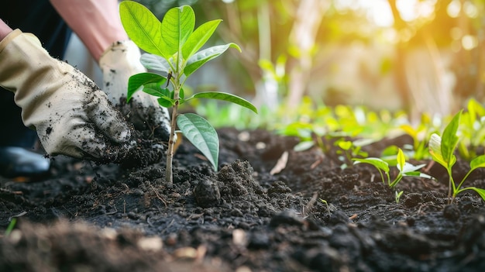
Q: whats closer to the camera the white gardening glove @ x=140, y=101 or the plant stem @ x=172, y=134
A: plant stem
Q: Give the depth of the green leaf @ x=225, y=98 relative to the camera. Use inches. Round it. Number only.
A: 28
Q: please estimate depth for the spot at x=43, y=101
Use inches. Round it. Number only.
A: 29
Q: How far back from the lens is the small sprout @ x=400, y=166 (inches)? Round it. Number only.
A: 30
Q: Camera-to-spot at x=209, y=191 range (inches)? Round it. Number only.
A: 27
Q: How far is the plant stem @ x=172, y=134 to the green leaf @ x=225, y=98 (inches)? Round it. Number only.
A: 3
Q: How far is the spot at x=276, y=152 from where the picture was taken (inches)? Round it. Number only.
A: 44
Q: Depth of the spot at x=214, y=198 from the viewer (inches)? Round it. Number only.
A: 27
